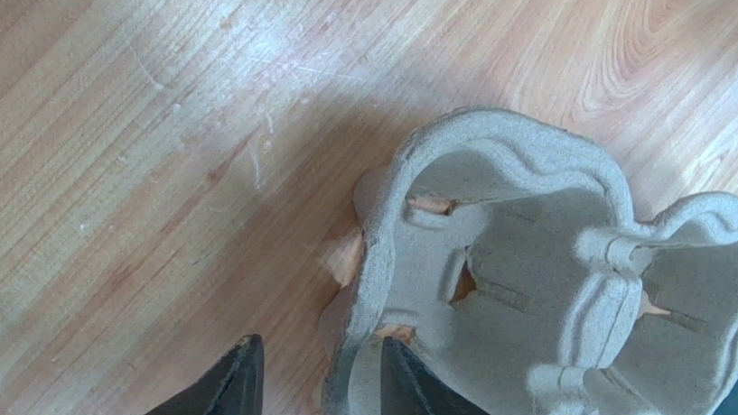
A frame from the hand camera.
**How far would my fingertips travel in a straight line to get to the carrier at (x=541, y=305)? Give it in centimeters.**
7.7 centimetres.

